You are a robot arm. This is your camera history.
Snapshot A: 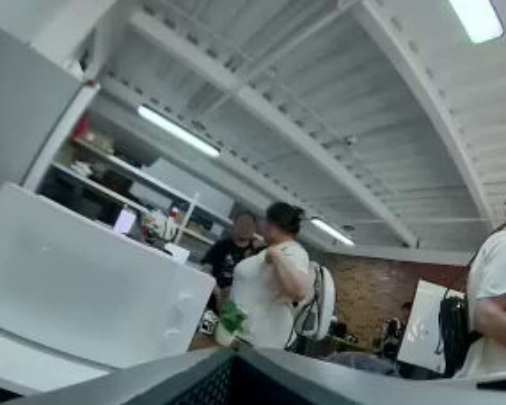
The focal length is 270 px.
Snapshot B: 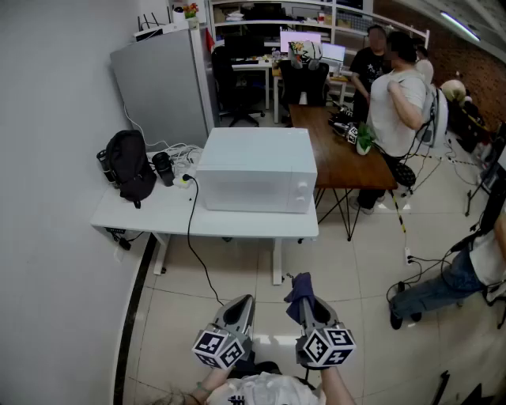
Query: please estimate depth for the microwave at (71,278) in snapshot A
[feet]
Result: Approximately 1.3 ft.
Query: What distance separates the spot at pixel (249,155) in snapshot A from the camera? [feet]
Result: I'd estimate 14.2 ft.
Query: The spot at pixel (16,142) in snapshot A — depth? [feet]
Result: About 2.5 ft.
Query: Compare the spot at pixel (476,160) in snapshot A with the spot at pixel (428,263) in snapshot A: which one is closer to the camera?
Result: The spot at pixel (476,160) in snapshot A is the nearer one.
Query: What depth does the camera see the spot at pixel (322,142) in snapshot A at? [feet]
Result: I'd say 10.7 ft.
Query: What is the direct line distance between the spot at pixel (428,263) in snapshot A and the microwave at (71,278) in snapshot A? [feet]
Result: About 17.7 ft apart.
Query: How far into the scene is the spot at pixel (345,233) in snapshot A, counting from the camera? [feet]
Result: The depth is 15.8 ft.
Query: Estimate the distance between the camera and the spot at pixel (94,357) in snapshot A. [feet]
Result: About 1.4 ft from the camera.
